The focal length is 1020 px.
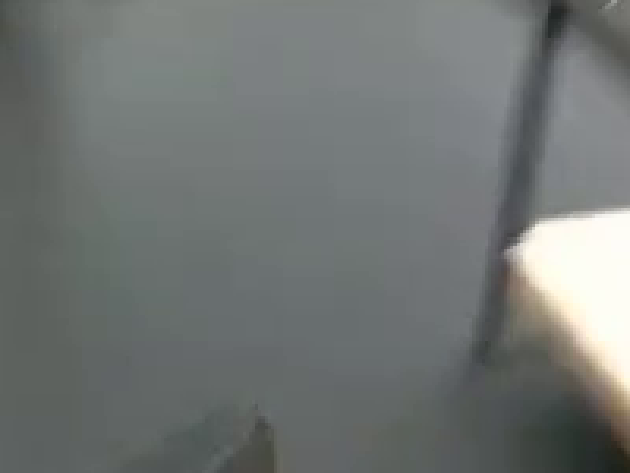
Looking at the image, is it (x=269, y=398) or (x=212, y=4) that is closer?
(x=269, y=398)

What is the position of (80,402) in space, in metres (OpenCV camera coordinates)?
(-0.072, 0.052, 0.329)

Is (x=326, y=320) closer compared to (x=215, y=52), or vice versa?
(x=326, y=320)

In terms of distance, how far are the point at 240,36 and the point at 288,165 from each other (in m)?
0.15

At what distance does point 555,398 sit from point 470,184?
0.477 ft

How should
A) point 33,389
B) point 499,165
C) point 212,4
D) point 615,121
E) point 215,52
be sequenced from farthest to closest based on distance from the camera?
point 212,4 > point 215,52 > point 615,121 > point 499,165 > point 33,389

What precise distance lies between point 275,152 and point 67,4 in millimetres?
204

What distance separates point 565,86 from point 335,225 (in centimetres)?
20.4

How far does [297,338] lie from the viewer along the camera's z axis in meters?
0.36

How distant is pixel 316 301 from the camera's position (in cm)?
38.0

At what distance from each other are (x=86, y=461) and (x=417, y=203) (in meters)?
0.19

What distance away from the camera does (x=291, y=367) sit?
1.136 feet

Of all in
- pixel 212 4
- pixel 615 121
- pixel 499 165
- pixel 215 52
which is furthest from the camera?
pixel 212 4

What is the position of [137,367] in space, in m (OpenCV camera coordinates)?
(-0.057, 0.043, 0.343)

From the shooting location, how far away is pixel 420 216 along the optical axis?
43.4cm

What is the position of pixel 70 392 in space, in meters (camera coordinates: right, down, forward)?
(-0.075, 0.049, 0.332)

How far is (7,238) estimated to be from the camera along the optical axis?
40.4 cm

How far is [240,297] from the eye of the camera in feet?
1.24

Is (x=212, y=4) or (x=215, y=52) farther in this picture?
(x=212, y=4)

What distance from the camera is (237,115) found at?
1.655 ft

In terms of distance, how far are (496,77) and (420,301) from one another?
223mm

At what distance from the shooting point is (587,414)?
0.33 metres

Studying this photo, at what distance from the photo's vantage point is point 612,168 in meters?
0.48
